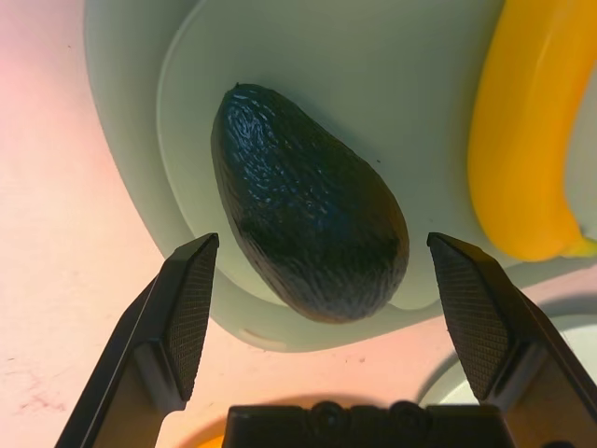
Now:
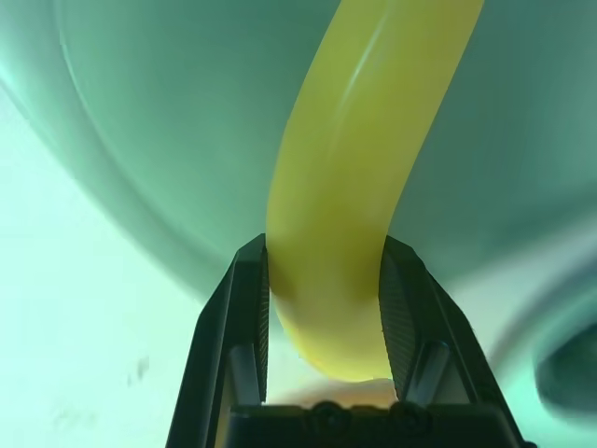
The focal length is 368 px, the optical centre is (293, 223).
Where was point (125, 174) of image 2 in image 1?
[173, 200]
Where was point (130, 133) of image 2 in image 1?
[188, 171]
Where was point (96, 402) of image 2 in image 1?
[71, 392]
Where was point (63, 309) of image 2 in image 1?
[74, 301]
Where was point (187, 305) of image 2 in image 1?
hidden
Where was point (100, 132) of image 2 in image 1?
[164, 164]
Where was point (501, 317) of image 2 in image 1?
[433, 358]
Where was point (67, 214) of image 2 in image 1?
[111, 222]
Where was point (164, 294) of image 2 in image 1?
hidden
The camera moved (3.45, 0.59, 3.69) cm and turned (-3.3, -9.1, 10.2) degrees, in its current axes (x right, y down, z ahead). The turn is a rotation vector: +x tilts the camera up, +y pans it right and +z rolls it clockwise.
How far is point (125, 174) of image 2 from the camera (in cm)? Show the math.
In image 1: (173, 200)
Lens distortion: small
Without the rotation = (173, 200) rotated by (3.3, 9.1, -10.2) degrees = (230, 196)
Parallax in x = 230 - 125 = 105 px
Pixels from centre = 230 - 293 = -63 px
Depth = (focal length * move right - pixels from centre * move ahead) / parallax = (368 * 3.45 - (-63) * 3.69) / 105 = (1269.6 - (-232.47)) / 105 = 1502.07 / 105 = 14.3 cm
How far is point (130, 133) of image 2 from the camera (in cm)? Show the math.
In image 1: (188, 171)
Lens distortion: small
Without the rotation = (188, 171) rotated by (3.3, 9.1, -10.2) degrees = (239, 165)
Parallax in x = 239 - 130 = 109 px
Pixels from centre = 239 - 293 = -54 px
Depth = (focal length * move right - pixels from centre * move ahead) / parallax = (368 * 3.45 - (-54) * 3.69) / 109 = (1269.6 - (-199.26)) / 109 = 1468.86 / 109 = 13.5 cm
